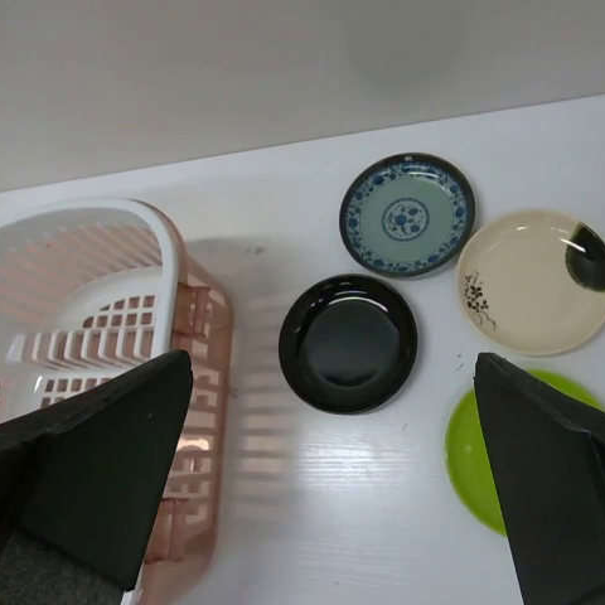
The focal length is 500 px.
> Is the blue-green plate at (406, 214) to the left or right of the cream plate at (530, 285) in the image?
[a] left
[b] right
a
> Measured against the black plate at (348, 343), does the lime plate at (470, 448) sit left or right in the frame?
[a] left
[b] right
b
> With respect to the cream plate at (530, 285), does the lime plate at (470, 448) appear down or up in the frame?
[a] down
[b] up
a
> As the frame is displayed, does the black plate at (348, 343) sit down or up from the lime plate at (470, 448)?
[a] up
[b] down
a
